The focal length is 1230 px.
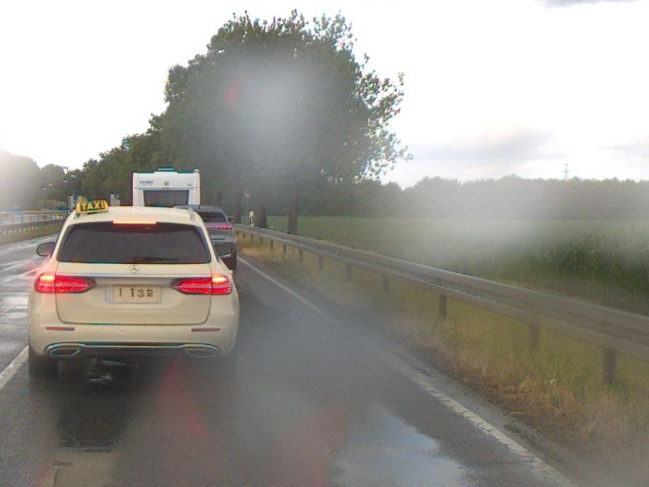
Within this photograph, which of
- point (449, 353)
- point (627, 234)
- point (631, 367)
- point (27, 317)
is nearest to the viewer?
point (27, 317)

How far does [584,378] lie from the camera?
1020cm

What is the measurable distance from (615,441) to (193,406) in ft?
11.0

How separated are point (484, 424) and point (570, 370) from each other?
218cm

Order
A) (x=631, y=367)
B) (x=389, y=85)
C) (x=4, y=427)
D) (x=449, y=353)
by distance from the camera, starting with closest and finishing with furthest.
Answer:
(x=4, y=427) → (x=631, y=367) → (x=449, y=353) → (x=389, y=85)

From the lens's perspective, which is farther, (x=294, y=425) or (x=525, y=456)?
(x=294, y=425)

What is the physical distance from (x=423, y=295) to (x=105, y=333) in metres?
10.8

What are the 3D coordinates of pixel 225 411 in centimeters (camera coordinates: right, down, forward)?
(-78, 126, 971)

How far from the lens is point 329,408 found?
973 cm

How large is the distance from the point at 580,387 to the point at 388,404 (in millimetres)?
1484

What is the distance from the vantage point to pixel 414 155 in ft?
206

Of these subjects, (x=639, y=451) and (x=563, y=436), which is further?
(x=563, y=436)

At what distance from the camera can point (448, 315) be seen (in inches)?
630

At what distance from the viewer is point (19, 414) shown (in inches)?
361

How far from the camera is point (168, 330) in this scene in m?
9.77

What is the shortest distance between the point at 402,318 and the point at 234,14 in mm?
48056

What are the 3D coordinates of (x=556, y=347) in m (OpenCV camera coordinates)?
(2.24, 0.96, 12.34)

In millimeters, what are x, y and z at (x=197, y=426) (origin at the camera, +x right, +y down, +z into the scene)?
(-935, 1277, 9053)

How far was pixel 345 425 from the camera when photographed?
8.82 m

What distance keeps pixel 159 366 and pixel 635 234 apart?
24.6 m

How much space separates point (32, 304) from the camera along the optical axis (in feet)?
32.6

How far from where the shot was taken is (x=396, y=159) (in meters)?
63.4

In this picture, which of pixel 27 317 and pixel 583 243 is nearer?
pixel 27 317
